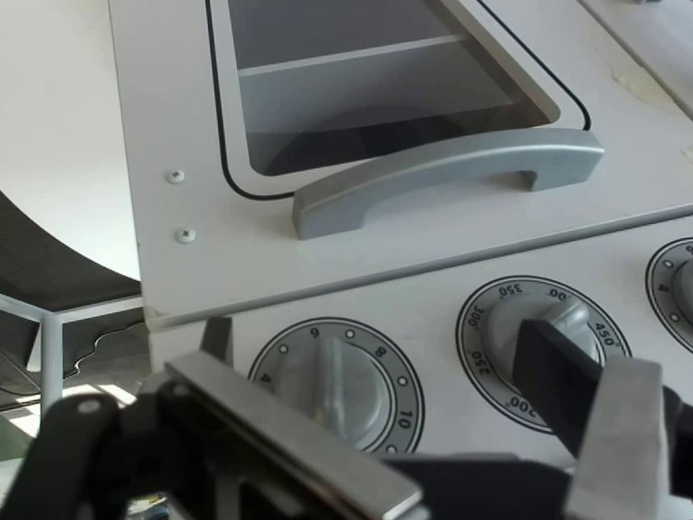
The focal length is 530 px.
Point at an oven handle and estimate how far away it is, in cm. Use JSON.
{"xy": [447, 162], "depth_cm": 19.4}
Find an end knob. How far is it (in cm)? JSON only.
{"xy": [336, 387], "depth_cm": 16.2}
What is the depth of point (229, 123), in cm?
24.7
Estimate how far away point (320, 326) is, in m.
0.190
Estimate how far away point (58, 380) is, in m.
2.281
